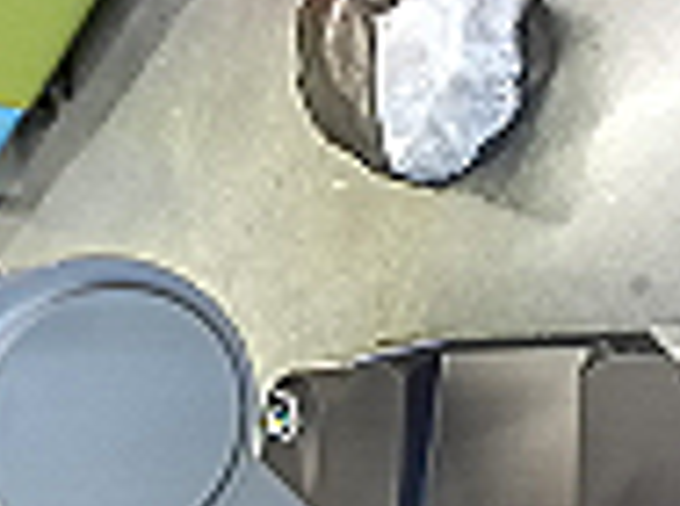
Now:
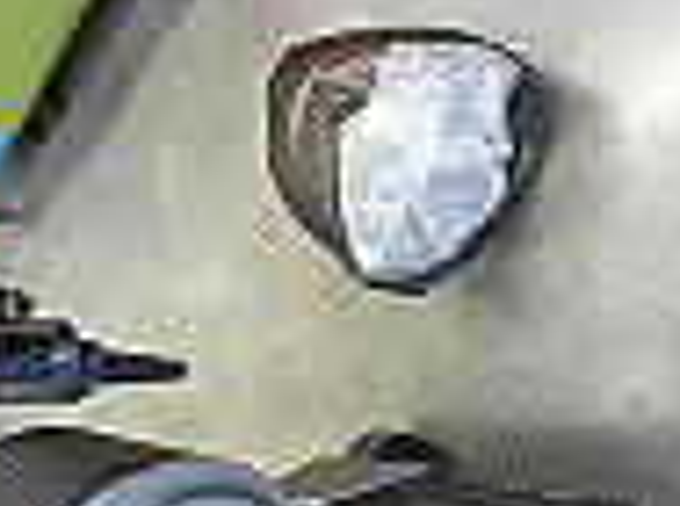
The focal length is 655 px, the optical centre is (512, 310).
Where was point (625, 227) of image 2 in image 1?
[626, 128]
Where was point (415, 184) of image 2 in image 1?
[438, 87]
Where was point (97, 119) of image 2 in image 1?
[110, 94]
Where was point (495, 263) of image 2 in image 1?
[504, 176]
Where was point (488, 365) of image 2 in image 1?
[500, 271]
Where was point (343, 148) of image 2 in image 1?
[380, 42]
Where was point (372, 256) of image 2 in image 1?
[401, 147]
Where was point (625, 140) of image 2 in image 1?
[625, 54]
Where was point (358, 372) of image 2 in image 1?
[372, 298]
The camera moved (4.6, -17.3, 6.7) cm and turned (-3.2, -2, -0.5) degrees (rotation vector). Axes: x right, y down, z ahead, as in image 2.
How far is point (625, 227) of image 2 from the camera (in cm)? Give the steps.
Match in image 1: (626, 128)
Lens distortion: small
Without the rotation = (626, 128) rotated by (3.2, 2, 0.5) degrees = (654, 88)
Parallax in y = 88 − 227 = -139 px
Pixels from centre = 88 − 310 = -222 px
Depth = (focal length × move down − pixels from centre × move ahead) ÷ parallax = (655 × (-17.3) − (-222) × 6.7) ÷ (-139) = (-11331.5 − (-1487.4)) ÷ (-139) = -9844.1 ÷ (-139) = 70.8 cm
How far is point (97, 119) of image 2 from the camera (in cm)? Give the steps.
Match in image 1: (110, 94)
Lens distortion: small
Without the rotation = (110, 94) rotated by (3.2, 2, 0.5) degrees = (135, 54)
Parallax in y = 54 − 119 = -65 px
Pixels from centre = 54 − 310 = -256 px
Depth = (focal length × move down − pixels from centre × move ahead) ÷ parallax = (655 × (-17.3) − (-256) × 6.7) ÷ (-65) = (-11331.5 − (-1715.2)) ÷ (-65) = -9616.3 ÷ (-65) = 147.9 cm
